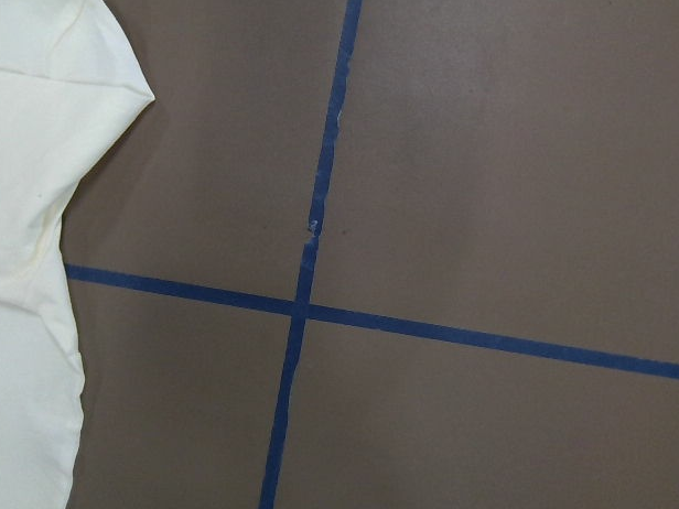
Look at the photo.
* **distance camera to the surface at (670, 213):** 14 inches
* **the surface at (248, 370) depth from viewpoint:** 14 inches
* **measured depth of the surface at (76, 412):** 14 inches
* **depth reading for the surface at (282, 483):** 14 inches
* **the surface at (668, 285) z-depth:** 14 inches
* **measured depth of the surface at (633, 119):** 14 inches
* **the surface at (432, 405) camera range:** 14 inches
